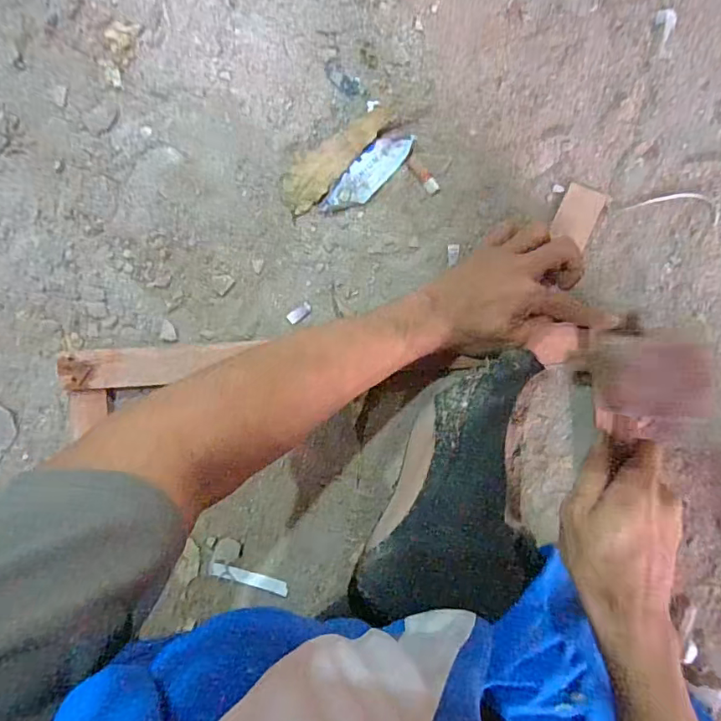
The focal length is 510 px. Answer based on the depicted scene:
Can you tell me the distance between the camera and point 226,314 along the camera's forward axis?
0.493m

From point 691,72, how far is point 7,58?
647 mm

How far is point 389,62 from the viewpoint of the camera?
1.568 ft

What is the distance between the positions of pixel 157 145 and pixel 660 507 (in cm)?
53.0

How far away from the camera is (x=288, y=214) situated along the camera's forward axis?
48.7 centimetres

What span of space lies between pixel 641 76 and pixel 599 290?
0.195 m

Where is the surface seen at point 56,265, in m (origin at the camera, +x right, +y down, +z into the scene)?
(-0.301, -0.094, 0.518)

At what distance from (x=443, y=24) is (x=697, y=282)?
1.098ft

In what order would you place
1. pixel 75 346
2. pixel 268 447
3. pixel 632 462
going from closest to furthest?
pixel 268 447 < pixel 632 462 < pixel 75 346

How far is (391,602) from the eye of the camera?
375mm

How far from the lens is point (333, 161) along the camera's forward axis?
18.92 inches

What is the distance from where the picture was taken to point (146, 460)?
24.4 cm

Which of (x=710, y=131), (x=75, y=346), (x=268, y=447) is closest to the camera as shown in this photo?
(x=268, y=447)

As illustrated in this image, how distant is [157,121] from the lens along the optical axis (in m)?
0.501

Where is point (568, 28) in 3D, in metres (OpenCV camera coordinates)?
(0.190, -0.303, 0.458)

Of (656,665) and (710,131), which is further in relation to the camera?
(710,131)

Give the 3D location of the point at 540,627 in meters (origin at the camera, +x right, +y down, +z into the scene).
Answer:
(0.138, 0.205, 0.379)

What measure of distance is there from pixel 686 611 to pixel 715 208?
36.6 cm

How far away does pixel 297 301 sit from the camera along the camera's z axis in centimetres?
48.7

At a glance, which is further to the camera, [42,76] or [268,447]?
[42,76]

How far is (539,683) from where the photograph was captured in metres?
0.375

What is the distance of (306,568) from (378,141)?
410 millimetres

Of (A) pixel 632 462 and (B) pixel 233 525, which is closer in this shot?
(A) pixel 632 462
